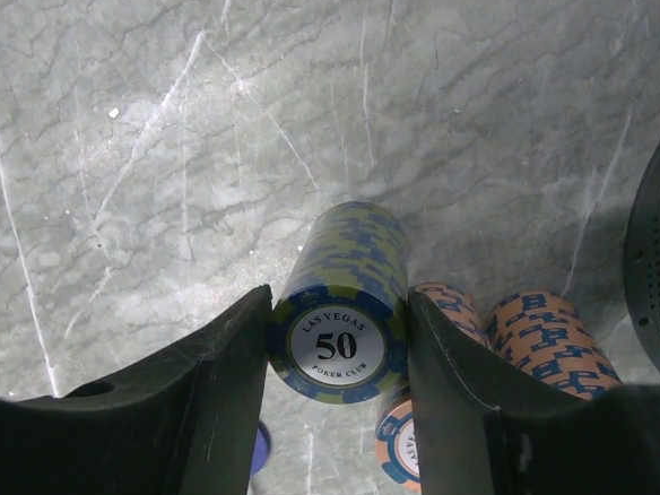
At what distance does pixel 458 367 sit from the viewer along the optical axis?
0.084 m

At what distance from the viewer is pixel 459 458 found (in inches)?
2.76

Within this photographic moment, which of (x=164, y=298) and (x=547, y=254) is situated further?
(x=164, y=298)

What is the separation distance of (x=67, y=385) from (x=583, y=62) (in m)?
0.263

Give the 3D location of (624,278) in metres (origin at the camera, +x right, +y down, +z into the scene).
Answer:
(0.116, 0.012, 0.187)

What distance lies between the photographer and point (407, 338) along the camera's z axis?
130 mm

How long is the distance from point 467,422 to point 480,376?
0.052 feet

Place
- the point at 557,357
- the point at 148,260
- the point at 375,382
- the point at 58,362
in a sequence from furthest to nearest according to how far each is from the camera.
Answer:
the point at 58,362, the point at 148,260, the point at 557,357, the point at 375,382

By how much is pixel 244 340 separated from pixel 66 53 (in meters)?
0.137

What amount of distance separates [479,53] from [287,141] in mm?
74

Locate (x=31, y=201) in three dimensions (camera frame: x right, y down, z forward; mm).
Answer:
(-122, -19, 206)

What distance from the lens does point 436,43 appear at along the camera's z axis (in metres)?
0.162

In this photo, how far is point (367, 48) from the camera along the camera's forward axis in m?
0.166

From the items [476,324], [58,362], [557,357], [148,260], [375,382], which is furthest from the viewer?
[58,362]

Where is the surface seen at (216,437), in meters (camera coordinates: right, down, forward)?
(-0.020, 0.034, 0.091)

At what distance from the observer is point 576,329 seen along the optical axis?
170 mm

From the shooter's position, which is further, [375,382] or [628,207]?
[628,207]

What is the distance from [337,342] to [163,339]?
4.88 inches

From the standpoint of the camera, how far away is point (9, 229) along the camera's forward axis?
0.212 m

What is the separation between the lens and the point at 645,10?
0.150 meters

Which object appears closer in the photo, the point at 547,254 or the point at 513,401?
the point at 513,401

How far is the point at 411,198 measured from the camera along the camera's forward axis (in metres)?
0.185

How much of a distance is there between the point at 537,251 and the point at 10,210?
0.215 meters
